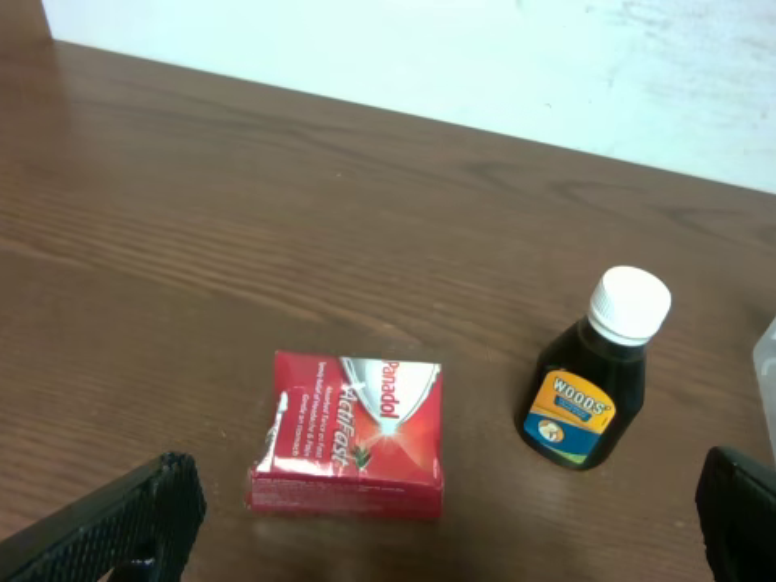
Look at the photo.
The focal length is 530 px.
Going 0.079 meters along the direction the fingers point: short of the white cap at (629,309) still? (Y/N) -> Y
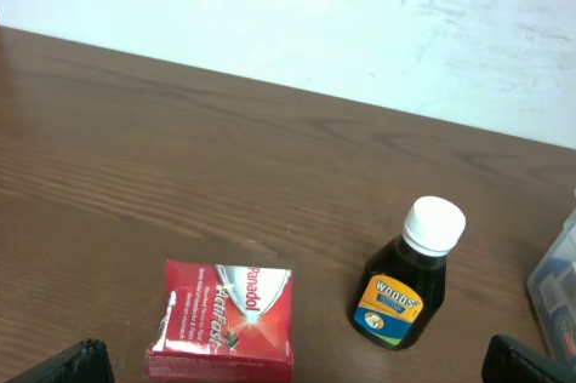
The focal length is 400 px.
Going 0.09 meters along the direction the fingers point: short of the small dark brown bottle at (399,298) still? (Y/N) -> Y
